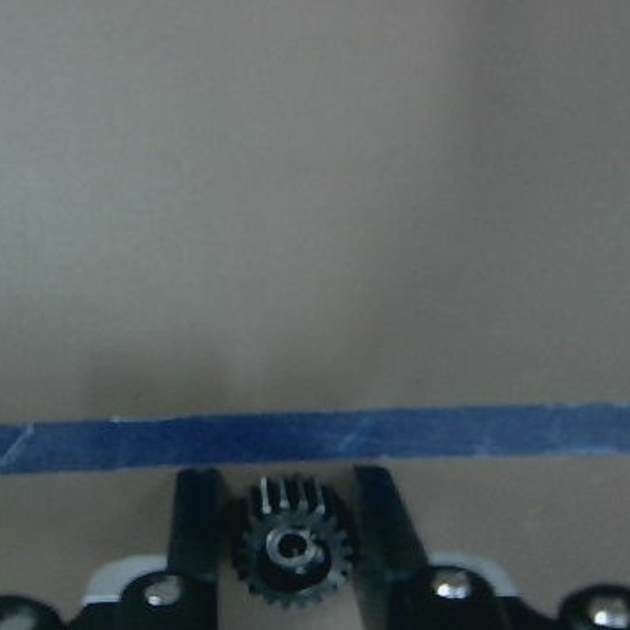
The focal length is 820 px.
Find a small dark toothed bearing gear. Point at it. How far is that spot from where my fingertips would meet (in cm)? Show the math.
Where the fingertips would meet: at (281, 517), depth ≈ 16.0 cm
Small dark toothed bearing gear: at (293, 547), depth ≈ 14.8 cm
Ahead = object depth - fingertip depth = 14.8 - 16.0 = -1.2 cm
Right of the fingertips ≈ 0.1 cm
Down from the fingertips ≈ 0.1 cm
Straight-line distance = √(ahead² + right² + down²) = √((-1.2)² + 0.1² + 0.1²) = 1.2 cm
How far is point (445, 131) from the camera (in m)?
0.141
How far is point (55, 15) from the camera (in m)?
0.138
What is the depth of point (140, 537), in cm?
15.6
